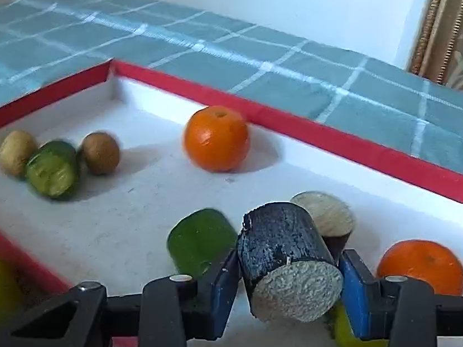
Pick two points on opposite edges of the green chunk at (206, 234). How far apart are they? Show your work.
True size ≈ 3.2 cm
Opposite edges: (173, 262), (227, 218)
Size in pixels = √((227 - 173)² + (262 - 218)²) = 70 px
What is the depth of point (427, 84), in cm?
53.9
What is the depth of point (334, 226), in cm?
19.4
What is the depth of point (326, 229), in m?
0.190
